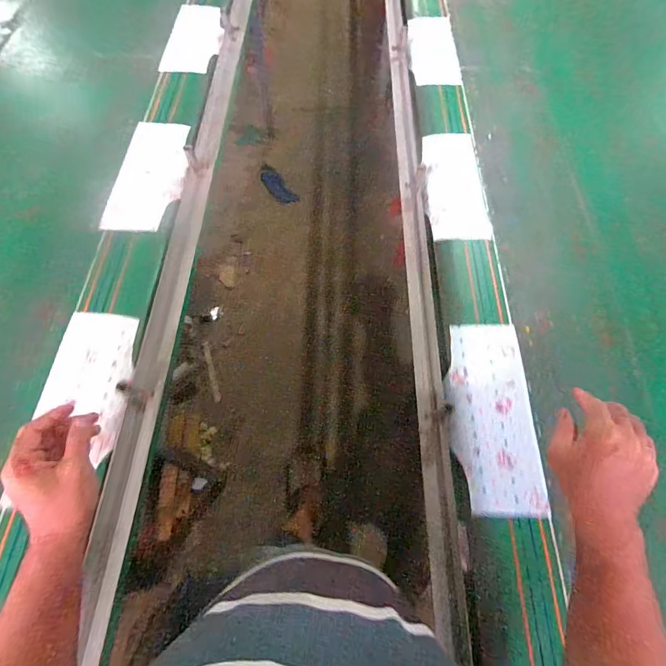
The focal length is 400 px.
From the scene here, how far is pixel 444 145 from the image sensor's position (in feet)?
3.219

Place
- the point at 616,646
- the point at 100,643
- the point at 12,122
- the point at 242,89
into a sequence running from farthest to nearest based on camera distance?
the point at 242,89
the point at 12,122
the point at 100,643
the point at 616,646

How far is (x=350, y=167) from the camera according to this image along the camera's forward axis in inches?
84.26

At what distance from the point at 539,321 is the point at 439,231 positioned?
28.0 cm

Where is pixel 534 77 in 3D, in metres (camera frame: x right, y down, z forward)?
(0.558, -0.709, 1.114)

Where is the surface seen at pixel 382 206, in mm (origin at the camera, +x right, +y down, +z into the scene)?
(241, -615, 1959)

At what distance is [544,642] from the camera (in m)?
0.554

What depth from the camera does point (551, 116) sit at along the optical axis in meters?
1.031

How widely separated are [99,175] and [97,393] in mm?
989

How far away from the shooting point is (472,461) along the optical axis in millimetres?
657

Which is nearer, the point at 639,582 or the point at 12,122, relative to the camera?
the point at 639,582

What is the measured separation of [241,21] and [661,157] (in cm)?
120.0

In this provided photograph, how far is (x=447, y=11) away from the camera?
1.273 meters

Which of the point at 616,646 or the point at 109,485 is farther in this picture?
the point at 109,485

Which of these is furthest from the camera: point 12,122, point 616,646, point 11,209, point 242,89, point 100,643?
point 242,89

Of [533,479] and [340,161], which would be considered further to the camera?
[340,161]

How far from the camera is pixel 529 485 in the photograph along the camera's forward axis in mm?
635

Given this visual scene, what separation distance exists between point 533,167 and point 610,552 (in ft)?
2.733

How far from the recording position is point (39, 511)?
1.369ft

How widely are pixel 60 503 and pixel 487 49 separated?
1.428 m

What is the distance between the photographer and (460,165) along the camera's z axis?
0.956 m

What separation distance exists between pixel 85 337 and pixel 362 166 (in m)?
1.752

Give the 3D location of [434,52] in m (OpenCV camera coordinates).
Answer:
(0.294, -0.809, 1.159)
